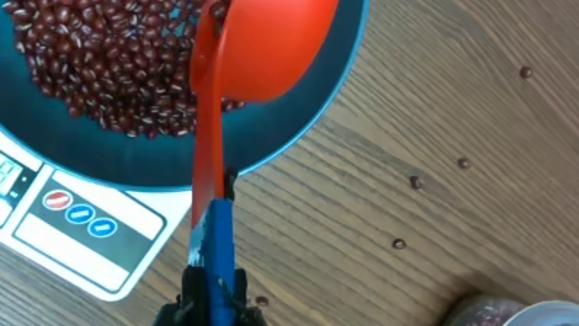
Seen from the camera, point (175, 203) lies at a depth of 26 cm.
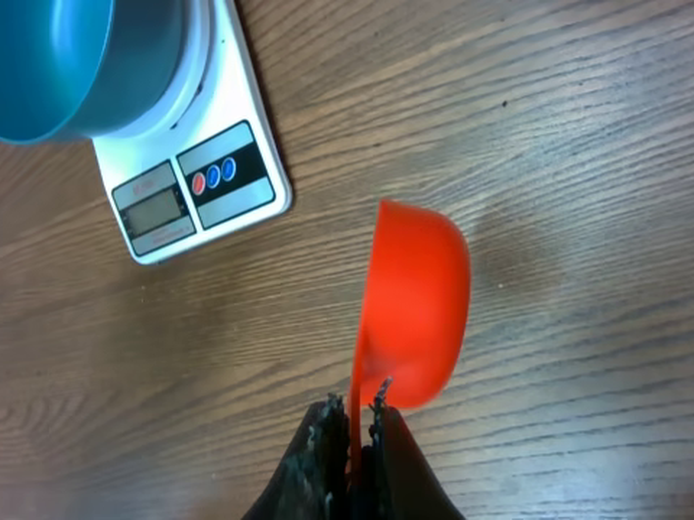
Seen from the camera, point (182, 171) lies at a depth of 33 cm.
